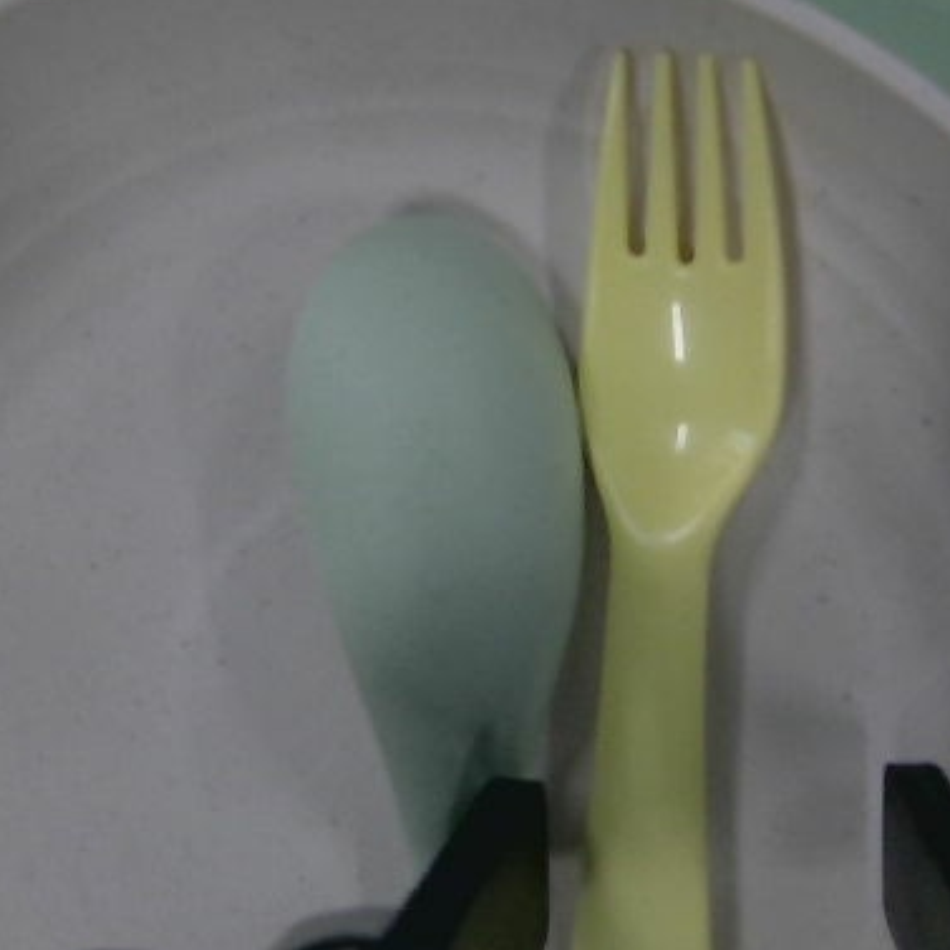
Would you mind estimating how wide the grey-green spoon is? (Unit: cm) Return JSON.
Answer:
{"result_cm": 3.5}
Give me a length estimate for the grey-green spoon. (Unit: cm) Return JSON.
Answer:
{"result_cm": 7.5}
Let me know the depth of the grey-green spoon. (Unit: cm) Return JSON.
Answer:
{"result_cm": 14.4}
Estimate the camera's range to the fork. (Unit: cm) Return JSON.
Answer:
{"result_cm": 14.8}
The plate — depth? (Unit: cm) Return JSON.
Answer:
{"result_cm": 15.7}
